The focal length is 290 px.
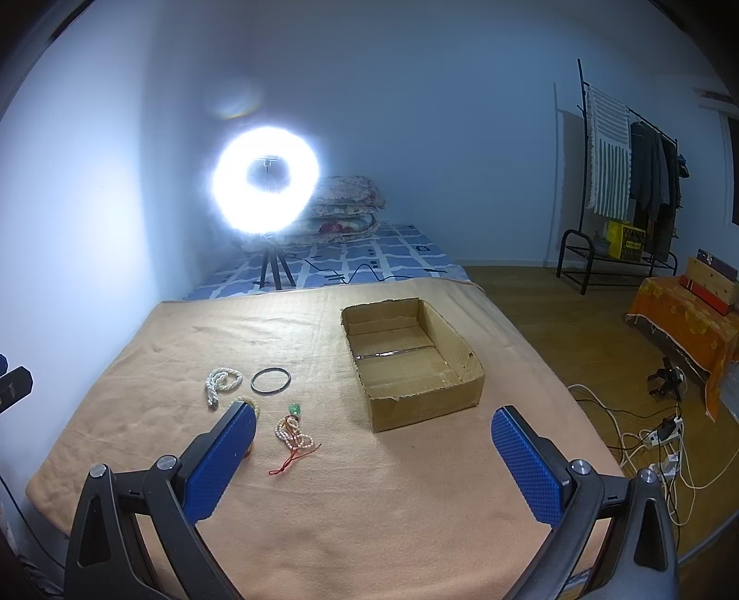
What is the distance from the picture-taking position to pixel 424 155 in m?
1.582

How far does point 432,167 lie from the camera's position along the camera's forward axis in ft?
5.331

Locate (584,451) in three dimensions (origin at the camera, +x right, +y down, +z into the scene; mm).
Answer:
(304, 186, 288)

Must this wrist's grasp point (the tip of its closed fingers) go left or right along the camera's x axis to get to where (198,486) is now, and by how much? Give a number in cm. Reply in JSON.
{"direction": "left", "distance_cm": 5.1}

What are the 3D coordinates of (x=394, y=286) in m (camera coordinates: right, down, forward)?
(0.066, -0.095, 0.796)

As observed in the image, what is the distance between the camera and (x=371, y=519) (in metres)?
0.255

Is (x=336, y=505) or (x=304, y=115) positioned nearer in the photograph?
(x=336, y=505)

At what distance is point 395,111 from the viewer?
4.680 ft

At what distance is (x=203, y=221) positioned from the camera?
3.291 ft

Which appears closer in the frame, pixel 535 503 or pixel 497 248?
pixel 535 503

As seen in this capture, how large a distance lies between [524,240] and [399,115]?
1.290 meters

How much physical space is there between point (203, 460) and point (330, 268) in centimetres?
98.9

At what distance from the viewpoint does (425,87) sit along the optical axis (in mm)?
1339

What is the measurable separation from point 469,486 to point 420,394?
132 mm

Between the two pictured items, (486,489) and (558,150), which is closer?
(486,489)

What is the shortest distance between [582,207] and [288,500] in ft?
6.851

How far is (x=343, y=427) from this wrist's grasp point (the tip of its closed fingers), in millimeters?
272

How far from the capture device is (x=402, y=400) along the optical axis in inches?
13.33

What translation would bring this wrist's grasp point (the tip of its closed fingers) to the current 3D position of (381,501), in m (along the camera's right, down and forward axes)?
(0.011, 0.167, 0.146)

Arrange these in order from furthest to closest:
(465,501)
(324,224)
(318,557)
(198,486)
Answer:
(324,224) → (465,501) → (318,557) → (198,486)

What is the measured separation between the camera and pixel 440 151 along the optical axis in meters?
1.570

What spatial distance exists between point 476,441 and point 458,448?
0.028m

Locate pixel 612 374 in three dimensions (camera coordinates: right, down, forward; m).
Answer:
(1.001, 0.223, 0.850)

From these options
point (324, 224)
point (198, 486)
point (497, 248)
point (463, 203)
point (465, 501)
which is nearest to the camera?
point (198, 486)

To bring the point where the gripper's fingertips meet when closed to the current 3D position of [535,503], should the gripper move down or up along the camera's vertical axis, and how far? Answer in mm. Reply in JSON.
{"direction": "down", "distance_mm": 20}

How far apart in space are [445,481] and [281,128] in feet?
6.245

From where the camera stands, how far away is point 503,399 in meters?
0.401
